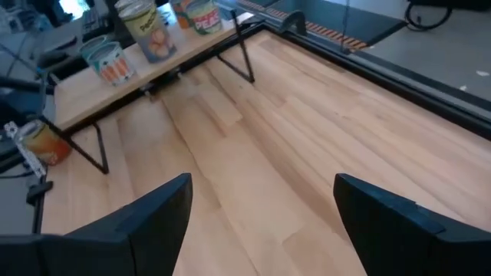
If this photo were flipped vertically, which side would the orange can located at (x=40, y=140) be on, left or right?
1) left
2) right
1
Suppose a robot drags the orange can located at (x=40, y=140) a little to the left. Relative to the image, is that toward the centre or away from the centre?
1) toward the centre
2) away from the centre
2
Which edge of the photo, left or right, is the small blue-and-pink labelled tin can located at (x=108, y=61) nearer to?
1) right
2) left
2
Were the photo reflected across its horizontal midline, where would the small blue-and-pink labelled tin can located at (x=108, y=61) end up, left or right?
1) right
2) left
2
